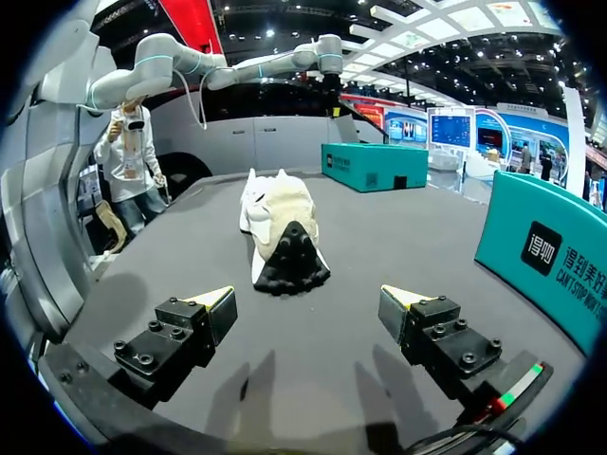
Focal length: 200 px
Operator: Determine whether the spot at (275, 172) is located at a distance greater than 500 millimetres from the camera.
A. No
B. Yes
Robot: B. Yes
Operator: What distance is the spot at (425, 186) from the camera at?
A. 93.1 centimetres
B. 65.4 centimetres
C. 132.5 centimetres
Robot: B. 65.4 centimetres
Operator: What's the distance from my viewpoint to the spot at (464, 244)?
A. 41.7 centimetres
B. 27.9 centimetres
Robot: B. 27.9 centimetres
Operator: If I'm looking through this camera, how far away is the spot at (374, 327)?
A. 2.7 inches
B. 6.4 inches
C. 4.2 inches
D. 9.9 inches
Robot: B. 6.4 inches
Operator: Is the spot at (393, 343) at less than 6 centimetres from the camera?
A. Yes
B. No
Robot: B. No
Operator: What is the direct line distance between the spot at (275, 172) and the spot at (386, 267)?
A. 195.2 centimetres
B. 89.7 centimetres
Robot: B. 89.7 centimetres
